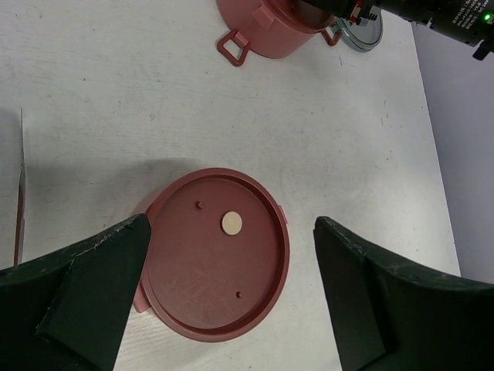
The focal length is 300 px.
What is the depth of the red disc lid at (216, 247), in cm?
24.4
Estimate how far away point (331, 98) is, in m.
0.475
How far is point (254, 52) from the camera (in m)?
0.402
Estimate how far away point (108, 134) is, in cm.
28.8
